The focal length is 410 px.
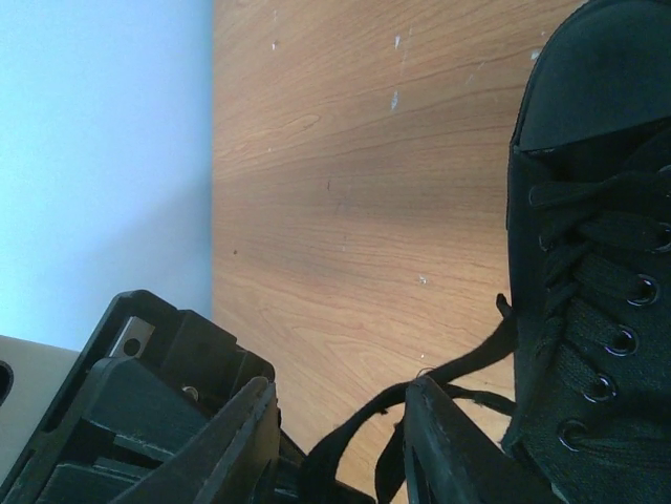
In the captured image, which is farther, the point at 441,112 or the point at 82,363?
the point at 441,112

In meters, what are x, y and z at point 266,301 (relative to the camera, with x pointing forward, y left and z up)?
(0.479, 0.081, -0.059)

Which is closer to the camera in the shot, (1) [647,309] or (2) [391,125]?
(1) [647,309]

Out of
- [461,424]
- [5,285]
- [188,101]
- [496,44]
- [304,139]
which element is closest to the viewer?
[461,424]

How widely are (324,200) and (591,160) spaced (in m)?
0.245

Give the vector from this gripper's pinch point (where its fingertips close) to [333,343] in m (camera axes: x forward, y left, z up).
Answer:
(0.262, 0.003, -0.047)

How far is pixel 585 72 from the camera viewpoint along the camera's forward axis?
5.40 inches

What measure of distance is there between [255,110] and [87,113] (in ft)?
0.919

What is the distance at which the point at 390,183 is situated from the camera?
287 millimetres

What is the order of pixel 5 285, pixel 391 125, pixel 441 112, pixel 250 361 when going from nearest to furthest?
pixel 250 361, pixel 441 112, pixel 391 125, pixel 5 285

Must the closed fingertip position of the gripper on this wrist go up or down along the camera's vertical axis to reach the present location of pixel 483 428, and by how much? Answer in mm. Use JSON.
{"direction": "down", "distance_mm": 66}

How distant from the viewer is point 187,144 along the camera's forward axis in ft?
2.154

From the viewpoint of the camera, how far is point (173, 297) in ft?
2.199

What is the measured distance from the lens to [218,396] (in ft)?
0.538

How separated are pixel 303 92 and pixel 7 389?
0.332 metres

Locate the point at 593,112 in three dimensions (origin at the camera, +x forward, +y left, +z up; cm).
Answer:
(13.4, -8.5, 4.6)

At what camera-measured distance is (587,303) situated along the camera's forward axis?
129mm

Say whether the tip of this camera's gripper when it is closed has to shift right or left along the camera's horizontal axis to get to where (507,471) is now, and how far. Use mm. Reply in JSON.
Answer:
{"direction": "right", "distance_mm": 22}

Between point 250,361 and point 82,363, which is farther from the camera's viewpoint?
point 250,361

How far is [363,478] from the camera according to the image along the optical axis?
1.078 ft

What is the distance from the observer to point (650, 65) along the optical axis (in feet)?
0.399

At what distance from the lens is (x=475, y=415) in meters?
0.233

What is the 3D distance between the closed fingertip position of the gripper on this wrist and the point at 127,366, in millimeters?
69

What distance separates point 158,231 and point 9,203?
19.1cm

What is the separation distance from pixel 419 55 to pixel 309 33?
0.154 m

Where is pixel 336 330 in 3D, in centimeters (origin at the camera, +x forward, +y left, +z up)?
(35.5, 0.0, -6.8)

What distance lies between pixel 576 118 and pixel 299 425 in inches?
14.91
